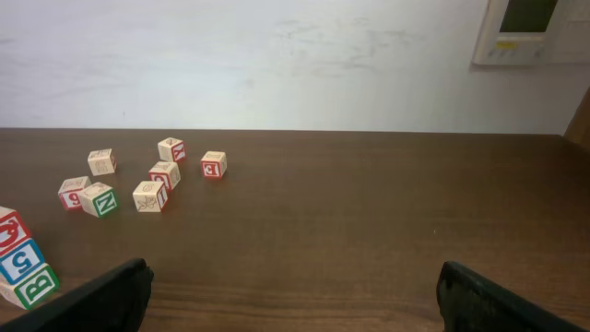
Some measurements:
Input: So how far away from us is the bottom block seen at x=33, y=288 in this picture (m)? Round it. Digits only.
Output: 0.27
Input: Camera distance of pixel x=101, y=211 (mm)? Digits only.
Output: 379
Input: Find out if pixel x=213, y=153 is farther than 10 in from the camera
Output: yes
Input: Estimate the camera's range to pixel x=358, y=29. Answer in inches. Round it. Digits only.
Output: 21
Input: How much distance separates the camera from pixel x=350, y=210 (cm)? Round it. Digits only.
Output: 40
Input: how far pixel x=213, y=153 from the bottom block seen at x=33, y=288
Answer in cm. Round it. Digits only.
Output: 26
